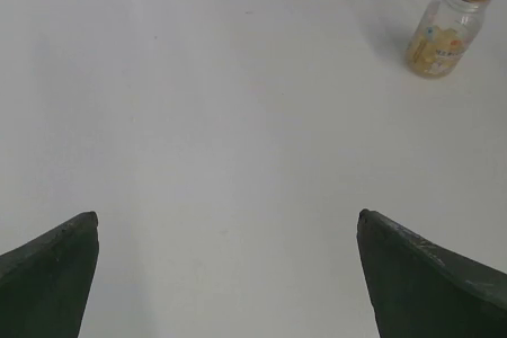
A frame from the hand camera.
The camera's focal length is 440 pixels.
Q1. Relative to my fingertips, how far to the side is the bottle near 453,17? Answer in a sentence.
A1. The TCP must translate sideways to align with the bottle near 453,17, by 19.5 cm right.

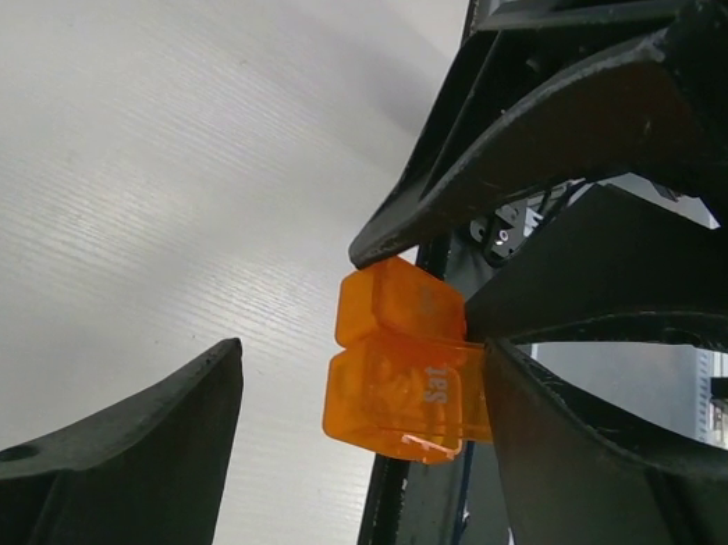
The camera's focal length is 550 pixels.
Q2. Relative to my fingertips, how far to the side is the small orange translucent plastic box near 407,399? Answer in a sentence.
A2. The TCP must translate sideways to align with the small orange translucent plastic box near 407,399, by 1.3 cm right.

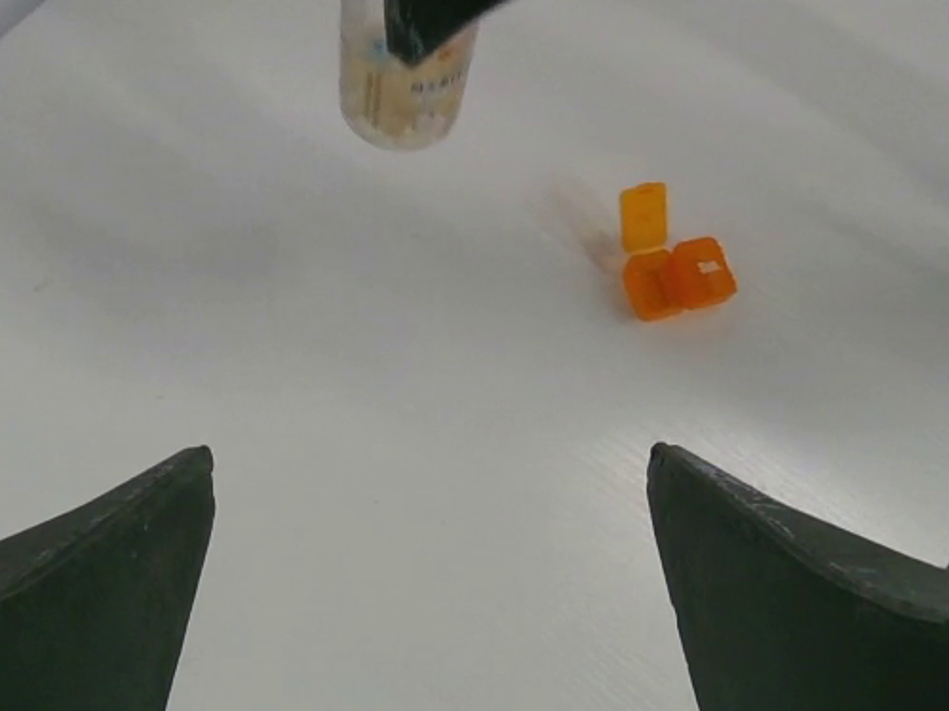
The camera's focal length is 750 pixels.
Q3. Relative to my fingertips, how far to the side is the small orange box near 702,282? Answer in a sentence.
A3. The TCP must translate sideways to align with the small orange box near 702,282, by 15.8 cm right.

